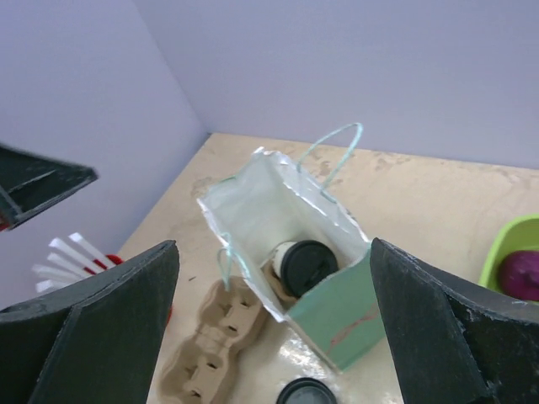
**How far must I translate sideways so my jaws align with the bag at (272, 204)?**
0.5 centimeters left

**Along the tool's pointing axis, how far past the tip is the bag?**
24.9 centimeters

